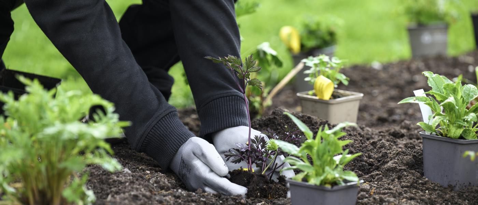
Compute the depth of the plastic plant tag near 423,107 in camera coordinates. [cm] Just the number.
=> 115.5
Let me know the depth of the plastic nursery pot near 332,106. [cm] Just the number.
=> 142.9
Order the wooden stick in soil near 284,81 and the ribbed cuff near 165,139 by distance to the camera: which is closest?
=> ribbed cuff
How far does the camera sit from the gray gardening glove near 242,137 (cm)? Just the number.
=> 119.7
